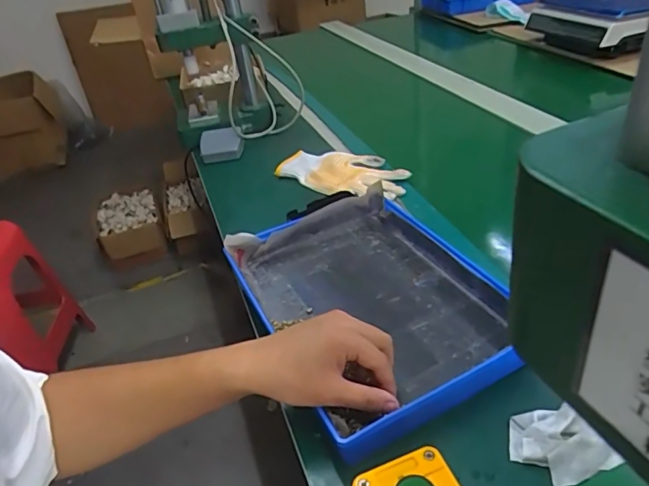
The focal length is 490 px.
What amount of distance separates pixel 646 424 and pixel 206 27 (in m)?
0.986

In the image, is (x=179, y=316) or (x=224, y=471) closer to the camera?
(x=224, y=471)

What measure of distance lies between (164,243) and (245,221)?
127.2 centimetres

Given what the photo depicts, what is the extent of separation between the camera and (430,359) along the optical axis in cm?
48.5

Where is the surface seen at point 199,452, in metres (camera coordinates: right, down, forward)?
(-0.320, 0.537, 1.272)

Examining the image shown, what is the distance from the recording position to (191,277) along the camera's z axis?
6.354ft

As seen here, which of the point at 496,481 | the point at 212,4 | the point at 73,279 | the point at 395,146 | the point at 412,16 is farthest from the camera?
the point at 73,279

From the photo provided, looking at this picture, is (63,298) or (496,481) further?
(63,298)

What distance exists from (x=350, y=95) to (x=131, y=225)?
1.028m

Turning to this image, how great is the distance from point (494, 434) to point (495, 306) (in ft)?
0.482

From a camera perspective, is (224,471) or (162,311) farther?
(162,311)

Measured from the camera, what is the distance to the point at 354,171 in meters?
0.823

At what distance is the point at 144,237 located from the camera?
6.508ft

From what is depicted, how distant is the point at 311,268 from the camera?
62.4 cm

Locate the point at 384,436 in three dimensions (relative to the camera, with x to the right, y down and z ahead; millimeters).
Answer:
(50, 161, 408)

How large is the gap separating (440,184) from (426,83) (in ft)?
0.915

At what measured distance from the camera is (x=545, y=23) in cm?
113.1

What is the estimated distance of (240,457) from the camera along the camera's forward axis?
4.102ft

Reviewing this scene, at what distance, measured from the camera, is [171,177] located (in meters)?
2.179

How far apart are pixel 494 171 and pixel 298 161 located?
0.504 meters

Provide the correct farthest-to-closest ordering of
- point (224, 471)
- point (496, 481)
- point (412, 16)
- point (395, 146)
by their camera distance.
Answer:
point (412, 16) > point (395, 146) > point (224, 471) > point (496, 481)

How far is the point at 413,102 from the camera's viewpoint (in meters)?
1.323

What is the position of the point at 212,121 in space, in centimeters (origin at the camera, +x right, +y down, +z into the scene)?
(-22.5, -24.5, 98.6)
